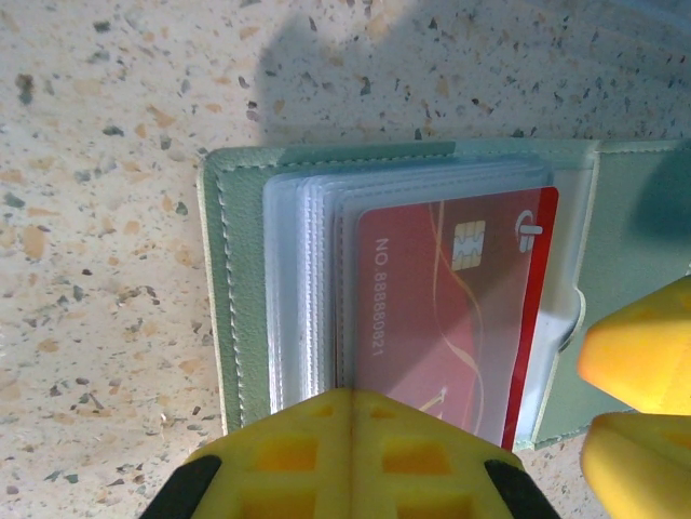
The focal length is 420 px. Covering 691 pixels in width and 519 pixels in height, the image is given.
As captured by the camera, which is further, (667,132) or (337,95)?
(667,132)

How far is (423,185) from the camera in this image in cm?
8.5

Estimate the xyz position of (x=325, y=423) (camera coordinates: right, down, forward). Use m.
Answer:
(-0.004, 0.029, 0.075)

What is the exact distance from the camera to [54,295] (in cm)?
7.5

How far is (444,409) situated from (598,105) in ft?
0.309

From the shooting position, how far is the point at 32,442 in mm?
81

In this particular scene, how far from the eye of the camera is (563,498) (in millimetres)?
184

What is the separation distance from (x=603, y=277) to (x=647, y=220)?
0.022 m

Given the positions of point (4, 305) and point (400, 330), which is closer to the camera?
point (4, 305)

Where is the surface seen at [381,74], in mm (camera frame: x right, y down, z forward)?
(8, -39, 88)

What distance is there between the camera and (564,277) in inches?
4.90

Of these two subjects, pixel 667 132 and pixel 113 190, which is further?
pixel 667 132

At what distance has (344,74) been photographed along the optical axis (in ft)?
0.277

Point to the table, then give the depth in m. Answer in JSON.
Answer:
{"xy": [97, 216], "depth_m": 0.074}

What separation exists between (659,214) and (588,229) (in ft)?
0.099

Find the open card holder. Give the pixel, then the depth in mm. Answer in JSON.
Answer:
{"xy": [230, 292], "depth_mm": 85}

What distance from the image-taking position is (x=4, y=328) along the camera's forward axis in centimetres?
7.3

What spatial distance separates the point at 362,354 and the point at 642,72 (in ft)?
0.377

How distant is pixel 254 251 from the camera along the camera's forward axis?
0.083 metres
